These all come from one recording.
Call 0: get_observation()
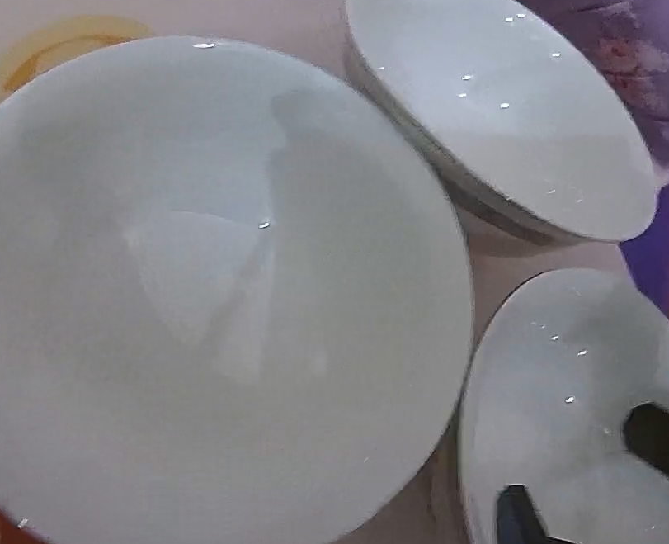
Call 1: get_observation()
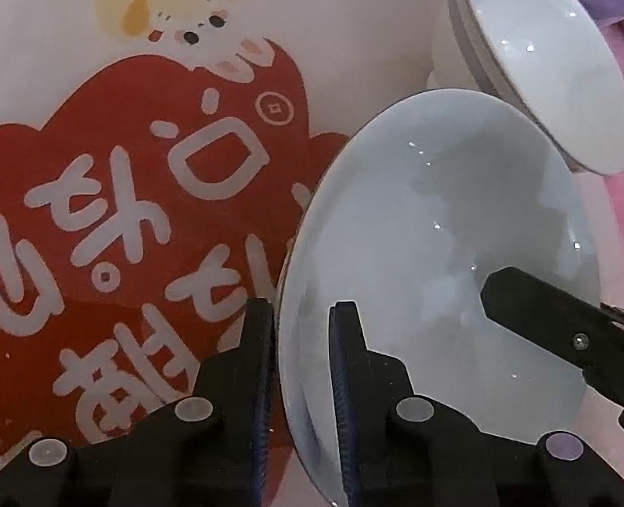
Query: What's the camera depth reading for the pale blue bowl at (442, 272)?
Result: 17.7 cm
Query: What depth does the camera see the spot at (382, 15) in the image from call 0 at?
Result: 19.1 cm
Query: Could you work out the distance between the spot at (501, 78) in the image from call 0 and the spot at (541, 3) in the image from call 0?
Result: 37.0 cm
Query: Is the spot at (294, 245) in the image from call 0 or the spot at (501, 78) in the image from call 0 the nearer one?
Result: the spot at (294, 245) in the image from call 0
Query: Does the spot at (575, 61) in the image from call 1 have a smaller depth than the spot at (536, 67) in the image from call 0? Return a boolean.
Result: false
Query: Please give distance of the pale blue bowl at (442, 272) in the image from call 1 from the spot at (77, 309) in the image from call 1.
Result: 13.7 cm
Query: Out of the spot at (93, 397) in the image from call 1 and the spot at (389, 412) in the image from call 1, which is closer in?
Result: the spot at (389, 412) in the image from call 1
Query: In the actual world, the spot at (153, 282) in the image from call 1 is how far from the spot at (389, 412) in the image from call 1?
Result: 13.6 cm
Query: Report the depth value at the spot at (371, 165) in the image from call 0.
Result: 13.6 cm
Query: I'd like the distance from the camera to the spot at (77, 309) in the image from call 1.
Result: 17.8 cm
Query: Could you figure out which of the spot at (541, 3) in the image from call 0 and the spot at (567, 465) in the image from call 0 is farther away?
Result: the spot at (541, 3) in the image from call 0
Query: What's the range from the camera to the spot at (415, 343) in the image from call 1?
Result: 17.2 cm
